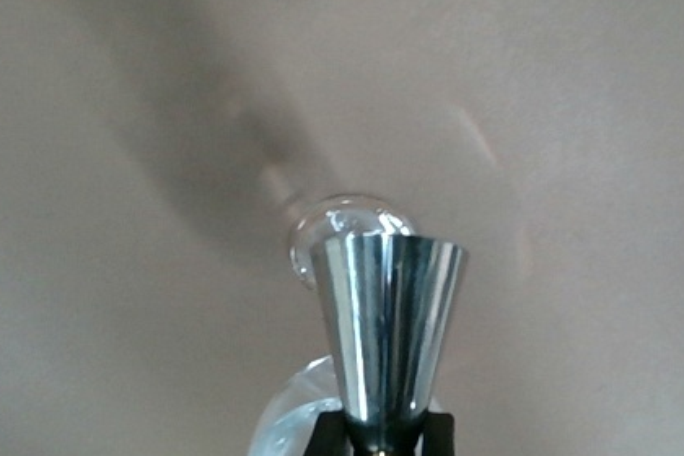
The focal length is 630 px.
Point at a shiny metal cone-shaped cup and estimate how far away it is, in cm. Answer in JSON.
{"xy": [383, 285], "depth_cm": 14.5}
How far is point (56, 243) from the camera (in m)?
0.328
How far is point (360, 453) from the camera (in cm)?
14.5
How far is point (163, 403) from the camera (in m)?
0.400
